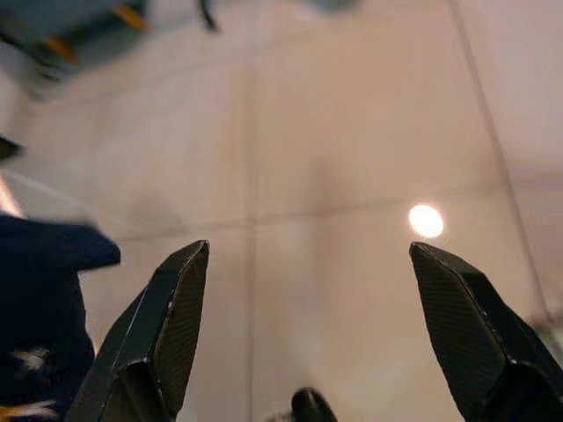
How far off is point (x=115, y=404) from whoever took this picture? Measure in m. No need to be exact. Format: JSON
Answer: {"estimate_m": 0.06}
Let me know the depth of point (x=455, y=25). Measure in m. No need to be exact. Format: JSON
Answer: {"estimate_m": 0.87}
Distance from point (x=461, y=383) to point (x=262, y=199)? Measure in m. No need to be exact. Format: JSON
Answer: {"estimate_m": 0.79}
Measure point (x=439, y=293) to point (x=455, y=25), straight line. Measure in m. No need to be exact. Format: JSON
Answer: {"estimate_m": 0.99}
Point (x=439, y=293) is how far from the camera? Measure in m. No need to be exact. Format: JSON
Answer: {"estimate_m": 0.09}
If I'm looking through this camera, how far away is point (x=262, y=199)? Measure in m. No need to be exact. Format: JSON
Answer: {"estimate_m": 0.86}
Report the depth value at point (x=461, y=383). Measure in m. No need to be exact. Format: JSON
Answer: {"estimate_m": 0.08}
